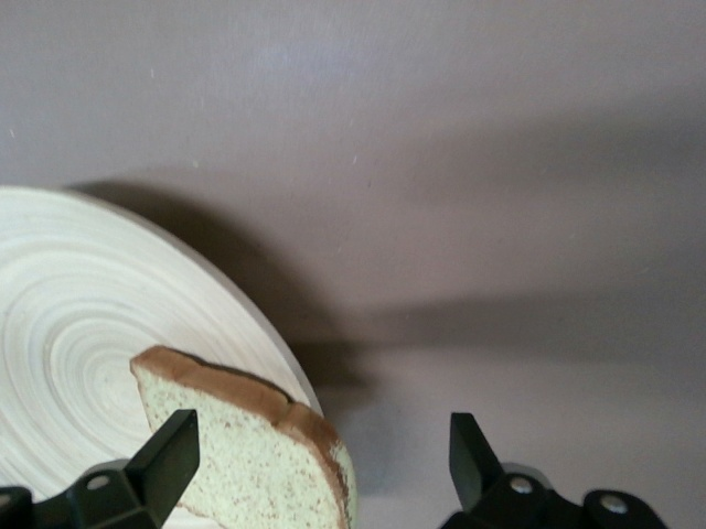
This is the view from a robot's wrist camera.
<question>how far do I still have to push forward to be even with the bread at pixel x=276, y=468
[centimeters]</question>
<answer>4.9</answer>
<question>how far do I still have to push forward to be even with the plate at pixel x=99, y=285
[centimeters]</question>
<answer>8.7</answer>
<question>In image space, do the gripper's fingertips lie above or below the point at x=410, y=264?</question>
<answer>below</answer>
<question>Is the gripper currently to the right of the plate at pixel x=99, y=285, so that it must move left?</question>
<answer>yes</answer>
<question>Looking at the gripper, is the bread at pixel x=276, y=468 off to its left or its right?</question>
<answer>left</answer>
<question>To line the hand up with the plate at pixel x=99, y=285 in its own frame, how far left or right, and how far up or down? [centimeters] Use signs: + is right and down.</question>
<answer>[-13.6, -3.9]</answer>
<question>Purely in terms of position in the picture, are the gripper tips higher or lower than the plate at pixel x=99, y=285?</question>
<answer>lower</answer>
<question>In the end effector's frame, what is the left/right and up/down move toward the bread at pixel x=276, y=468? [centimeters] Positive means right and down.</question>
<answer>[-3.0, 5.0]</answer>
